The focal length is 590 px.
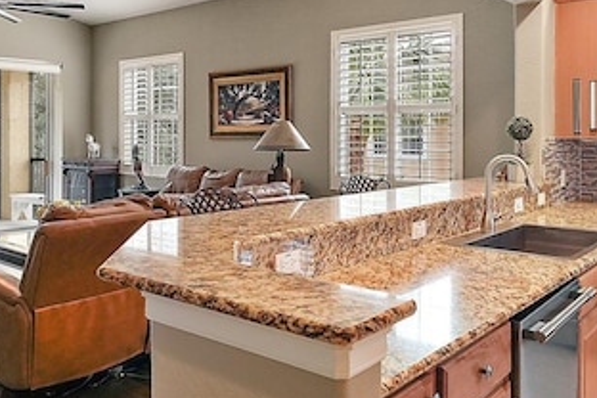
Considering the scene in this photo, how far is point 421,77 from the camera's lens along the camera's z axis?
523 centimetres

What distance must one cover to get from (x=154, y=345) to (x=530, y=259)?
61.7 inches

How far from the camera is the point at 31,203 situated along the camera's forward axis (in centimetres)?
842

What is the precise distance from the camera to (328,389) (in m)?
1.00

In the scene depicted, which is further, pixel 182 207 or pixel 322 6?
pixel 322 6

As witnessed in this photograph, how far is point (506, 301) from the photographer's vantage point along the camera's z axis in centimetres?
177

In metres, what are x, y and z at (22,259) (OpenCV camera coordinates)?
(-2.08, 0.43, 4.49)

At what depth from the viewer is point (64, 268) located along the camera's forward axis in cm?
294

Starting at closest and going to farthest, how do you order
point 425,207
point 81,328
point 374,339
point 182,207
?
point 374,339
point 425,207
point 81,328
point 182,207

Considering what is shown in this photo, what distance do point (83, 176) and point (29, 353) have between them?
5.56 m

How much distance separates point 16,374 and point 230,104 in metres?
4.43

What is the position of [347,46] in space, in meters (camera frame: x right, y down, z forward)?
(0.49, -1.54, 5.75)

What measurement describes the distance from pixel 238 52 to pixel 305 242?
17.2 feet

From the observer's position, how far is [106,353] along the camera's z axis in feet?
10.7

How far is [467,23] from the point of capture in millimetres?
4852

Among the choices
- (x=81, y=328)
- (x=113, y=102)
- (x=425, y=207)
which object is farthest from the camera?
(x=113, y=102)

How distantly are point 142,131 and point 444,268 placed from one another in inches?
267

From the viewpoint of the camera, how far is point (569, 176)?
14.1ft

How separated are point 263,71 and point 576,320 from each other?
4953 millimetres

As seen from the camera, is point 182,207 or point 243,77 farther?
point 243,77

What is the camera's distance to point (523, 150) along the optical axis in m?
3.91

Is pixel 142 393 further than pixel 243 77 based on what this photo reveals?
No

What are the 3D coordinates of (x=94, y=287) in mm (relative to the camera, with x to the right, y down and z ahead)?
(-1056, 445, 3117)
